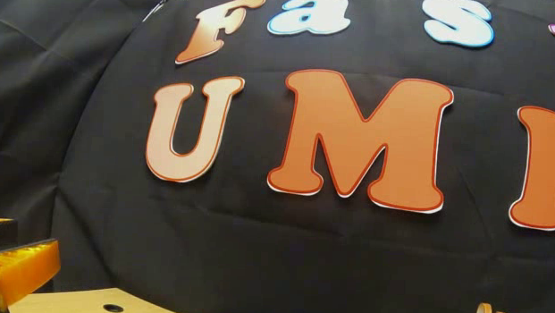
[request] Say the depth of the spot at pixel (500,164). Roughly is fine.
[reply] That's 42 cm.
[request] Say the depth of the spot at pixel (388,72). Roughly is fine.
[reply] That's 56 cm.
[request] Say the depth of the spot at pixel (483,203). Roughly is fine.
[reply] That's 41 cm.
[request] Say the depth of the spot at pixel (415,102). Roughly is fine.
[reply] That's 51 cm.
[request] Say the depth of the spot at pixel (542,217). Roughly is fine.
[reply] That's 35 cm.
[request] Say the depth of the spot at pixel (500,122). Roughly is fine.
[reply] That's 44 cm.
